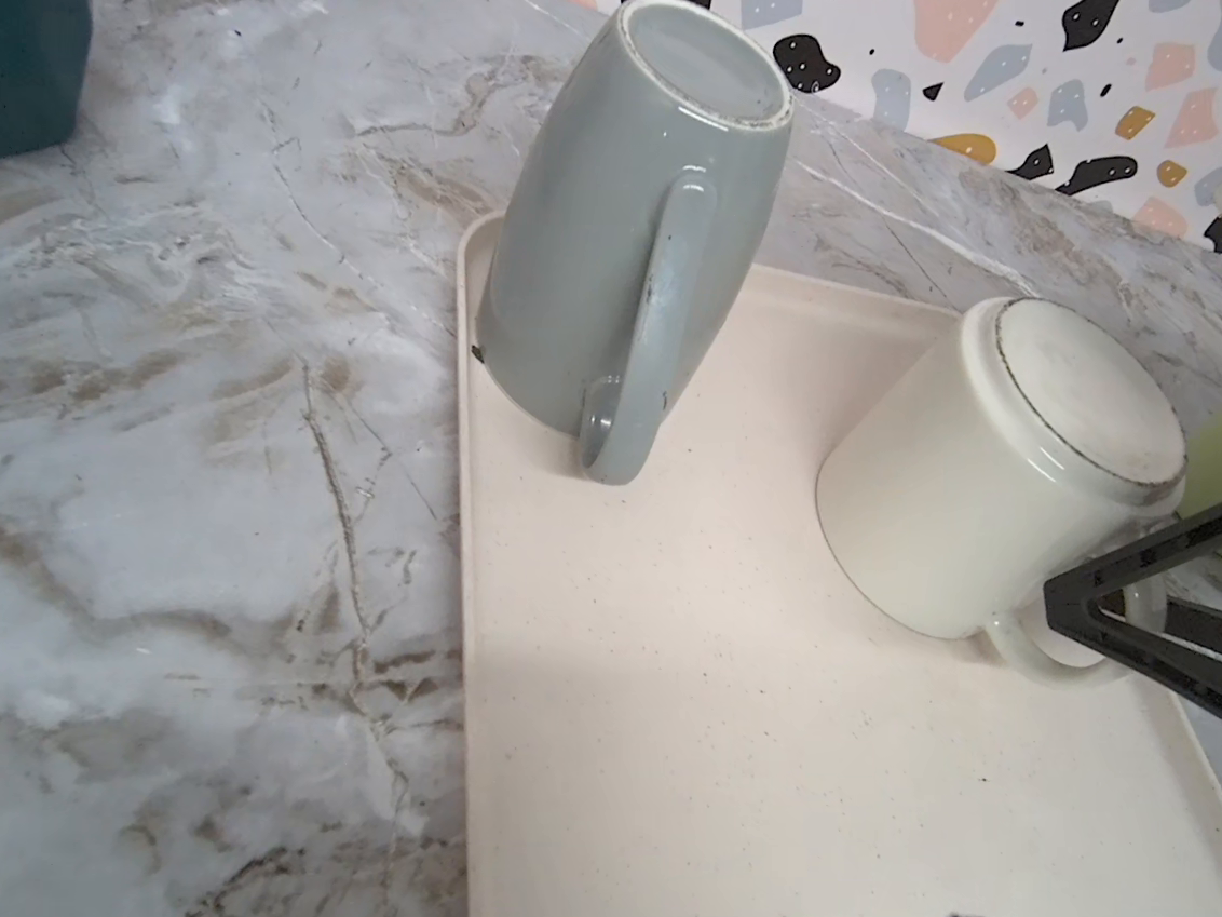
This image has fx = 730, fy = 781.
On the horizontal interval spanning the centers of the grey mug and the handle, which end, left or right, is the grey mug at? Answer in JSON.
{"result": "left"}
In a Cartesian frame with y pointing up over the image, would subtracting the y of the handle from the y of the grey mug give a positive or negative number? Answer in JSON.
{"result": "positive"}
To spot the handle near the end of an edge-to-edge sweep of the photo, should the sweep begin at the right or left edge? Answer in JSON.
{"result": "left"}
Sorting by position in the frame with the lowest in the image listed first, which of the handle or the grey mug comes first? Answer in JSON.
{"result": "the handle"}
